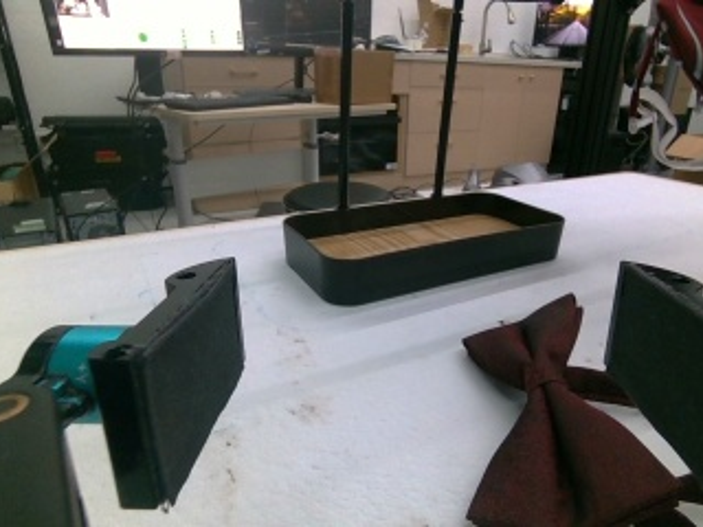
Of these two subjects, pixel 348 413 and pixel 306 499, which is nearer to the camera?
pixel 306 499

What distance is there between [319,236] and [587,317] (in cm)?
19.7

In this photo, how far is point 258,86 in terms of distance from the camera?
8.095 feet

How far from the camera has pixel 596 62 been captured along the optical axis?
1.546 m

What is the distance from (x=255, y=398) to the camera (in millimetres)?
212

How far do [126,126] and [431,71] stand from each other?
165.9 centimetres

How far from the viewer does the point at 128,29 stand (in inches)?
58.13

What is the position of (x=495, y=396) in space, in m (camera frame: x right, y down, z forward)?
(0.065, 0.060, 0.211)

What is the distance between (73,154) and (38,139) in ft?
1.146

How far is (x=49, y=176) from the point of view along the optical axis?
246.8 cm

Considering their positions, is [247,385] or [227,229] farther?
[227,229]

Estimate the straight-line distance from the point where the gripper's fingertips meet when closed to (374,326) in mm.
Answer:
158

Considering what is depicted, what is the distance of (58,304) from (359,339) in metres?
0.184

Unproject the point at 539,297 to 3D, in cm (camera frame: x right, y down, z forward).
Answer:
(12.1, 2.2, 30.0)

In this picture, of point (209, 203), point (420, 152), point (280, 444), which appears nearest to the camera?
point (280, 444)

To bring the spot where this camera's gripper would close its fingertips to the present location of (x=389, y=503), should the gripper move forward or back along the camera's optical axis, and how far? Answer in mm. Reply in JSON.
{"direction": "forward", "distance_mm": 47}

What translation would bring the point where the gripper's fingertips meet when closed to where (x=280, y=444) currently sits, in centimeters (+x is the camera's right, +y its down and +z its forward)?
(-4.3, 6.3, 7.3)

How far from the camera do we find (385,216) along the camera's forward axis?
1.287ft

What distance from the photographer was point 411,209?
0.402 metres

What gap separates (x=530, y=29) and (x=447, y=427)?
143.83 inches

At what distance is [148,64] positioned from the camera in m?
1.634

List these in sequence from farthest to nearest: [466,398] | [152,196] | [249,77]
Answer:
[152,196] > [249,77] > [466,398]

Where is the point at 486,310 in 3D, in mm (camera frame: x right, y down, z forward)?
(82, 29, 284)

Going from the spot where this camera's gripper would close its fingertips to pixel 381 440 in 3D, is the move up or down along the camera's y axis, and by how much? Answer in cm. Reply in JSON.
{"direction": "down", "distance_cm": 6.2}

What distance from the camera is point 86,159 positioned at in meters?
2.496

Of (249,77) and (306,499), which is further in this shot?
(249,77)

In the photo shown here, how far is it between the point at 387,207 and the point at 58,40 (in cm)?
142.5
